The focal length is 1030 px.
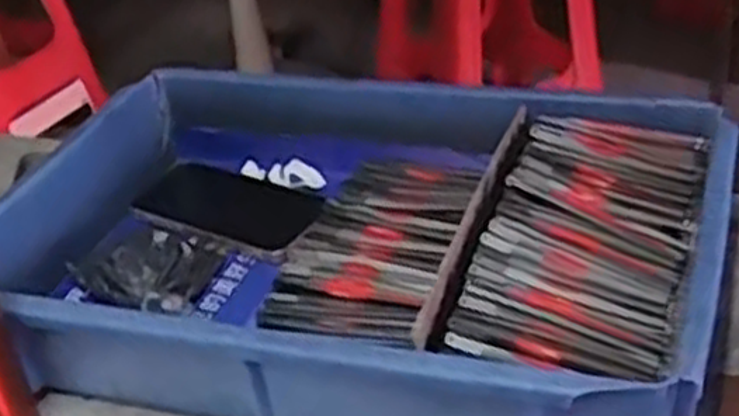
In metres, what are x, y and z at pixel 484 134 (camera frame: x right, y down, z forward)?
(0.081, -0.052, 0.732)

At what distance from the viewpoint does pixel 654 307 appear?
0.553 meters

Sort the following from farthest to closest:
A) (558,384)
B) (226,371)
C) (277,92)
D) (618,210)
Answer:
(277,92) → (618,210) → (226,371) → (558,384)

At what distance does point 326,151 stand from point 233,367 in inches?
11.27

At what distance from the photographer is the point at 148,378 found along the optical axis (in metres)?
0.570

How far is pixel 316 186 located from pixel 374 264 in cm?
16.4

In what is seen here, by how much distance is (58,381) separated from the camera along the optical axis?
605mm

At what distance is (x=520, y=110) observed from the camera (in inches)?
28.03

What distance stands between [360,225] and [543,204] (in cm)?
13.1

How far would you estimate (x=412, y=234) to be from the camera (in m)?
0.667

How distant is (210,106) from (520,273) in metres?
0.340

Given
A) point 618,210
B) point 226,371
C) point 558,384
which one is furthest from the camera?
point 618,210

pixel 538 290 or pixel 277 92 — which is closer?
pixel 538 290

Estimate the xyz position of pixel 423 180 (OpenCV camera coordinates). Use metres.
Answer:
(0.038, -0.019, 0.730)

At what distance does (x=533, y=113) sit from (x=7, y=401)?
1.248 feet

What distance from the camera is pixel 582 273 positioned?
0.564 m

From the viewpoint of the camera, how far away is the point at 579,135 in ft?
2.197

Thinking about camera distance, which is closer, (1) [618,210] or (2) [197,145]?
(1) [618,210]

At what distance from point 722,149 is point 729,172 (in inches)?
1.34

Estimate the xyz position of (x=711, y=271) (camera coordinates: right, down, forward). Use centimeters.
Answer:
(17.4, 3.2, 52.2)

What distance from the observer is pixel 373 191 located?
72.0cm

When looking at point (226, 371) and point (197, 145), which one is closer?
point (226, 371)

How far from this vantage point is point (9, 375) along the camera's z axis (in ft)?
1.844
